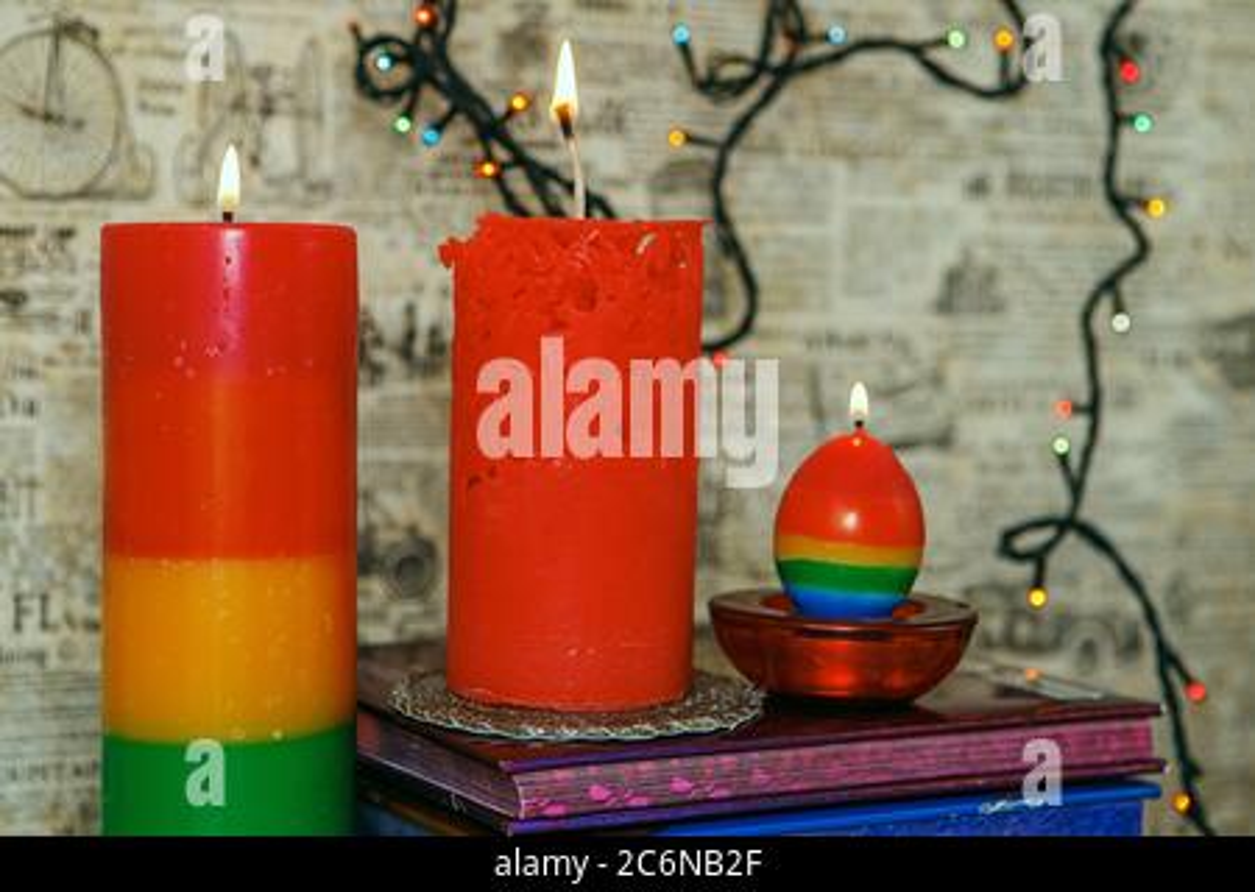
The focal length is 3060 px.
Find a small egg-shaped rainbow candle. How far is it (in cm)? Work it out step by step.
Position in the image: (849, 528)
Endpoints: (840, 617), (863, 386)
Size in pixels = sqrt((863 - 840)^2 + (617 - 386)^2) = 232 px
True size ≈ 6.6 cm
Distance from the camera = focal length * true size / size in pixels = 3060 * 6.6 / 232 = 87.1 cm
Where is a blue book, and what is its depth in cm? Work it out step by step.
Position in the image: (871, 815)
Endpoints: (363, 826), (1155, 793)
Size in pixels = sqrt((1155 - 363)^2 + (826 - 793)^2) = 793 px
True size ≈ 22.2 cm
Distance from the camera = focal length * true size / size in pixels = 3060 * 22.2 / 793 = 85.7 cm
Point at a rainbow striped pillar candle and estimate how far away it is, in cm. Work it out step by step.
Position in the image: (230, 525)
Endpoints: (230, 224), (230, 832)
Size in pixels = 832 - 224 = 608 px
True size ≈ 16.1 cm
Distance from the camera = focal length * true size / size in pixels = 3060 * 16.1 / 608 = 81.0 cm
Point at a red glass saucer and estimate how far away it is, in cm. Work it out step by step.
Position in the image: (843, 648)
Endpoints: (715, 636), (963, 650)
Size in pixels = sqrt((963 - 715)^2 + (650 - 636)^2) = 248 px
True size ≈ 7.1 cm
Distance from the camera = focal length * true size / size in pixels = 3060 * 7.1 / 248 = 87.6 cm
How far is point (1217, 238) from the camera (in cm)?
109.9
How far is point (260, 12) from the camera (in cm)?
94.7
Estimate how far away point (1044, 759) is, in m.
0.87
